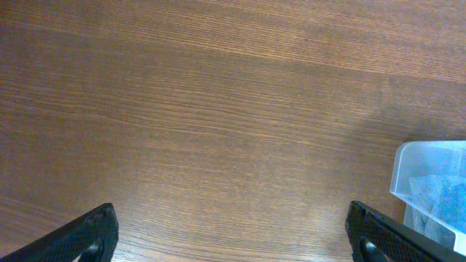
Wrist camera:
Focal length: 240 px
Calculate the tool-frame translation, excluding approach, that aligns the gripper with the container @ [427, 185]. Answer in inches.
Right by 9.6 inches, down by 4.6 inches.
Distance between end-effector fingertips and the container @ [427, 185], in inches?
Roughly 12.4 inches.
